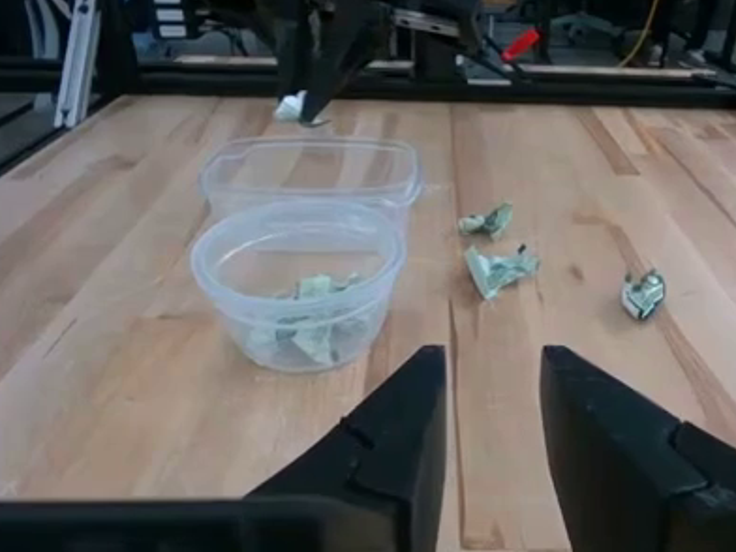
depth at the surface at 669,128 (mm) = 608
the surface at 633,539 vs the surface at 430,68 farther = surface at 430,68
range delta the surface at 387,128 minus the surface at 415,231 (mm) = 186
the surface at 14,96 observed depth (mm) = 722
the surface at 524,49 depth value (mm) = 696
